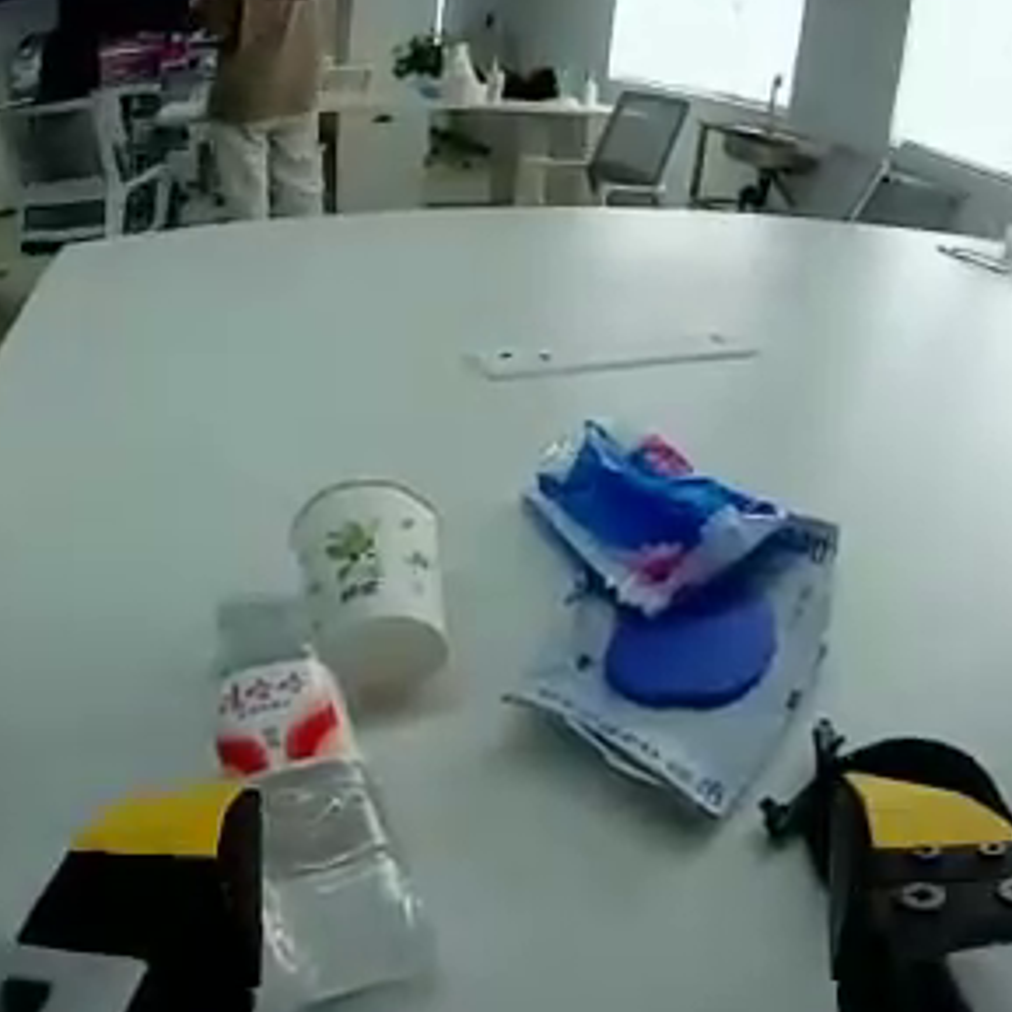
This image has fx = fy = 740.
Q: Suppose the robot is aiming for the paper cup at pixel (x=365, y=537) but is positioned above the blue disc at pixel (x=702, y=653) by mistake. To fix this, should it move left or right? Return JSON.
A: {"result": "left"}
Q: Which would a vertical shutter slit moving right-to-left across the frame expose first, the blue disc at pixel (x=702, y=653) or the paper cup at pixel (x=365, y=537)? Return JSON.
A: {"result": "the blue disc"}
